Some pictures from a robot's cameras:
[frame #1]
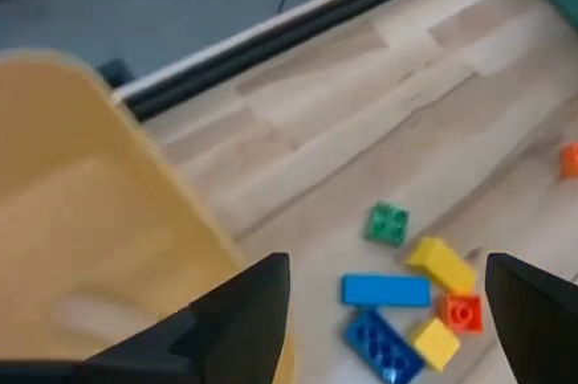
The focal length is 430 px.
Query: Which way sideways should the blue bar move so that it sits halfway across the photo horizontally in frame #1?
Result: Left.
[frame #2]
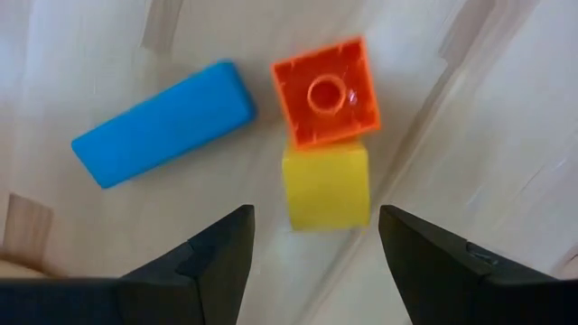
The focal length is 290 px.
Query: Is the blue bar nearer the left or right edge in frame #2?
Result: Left.
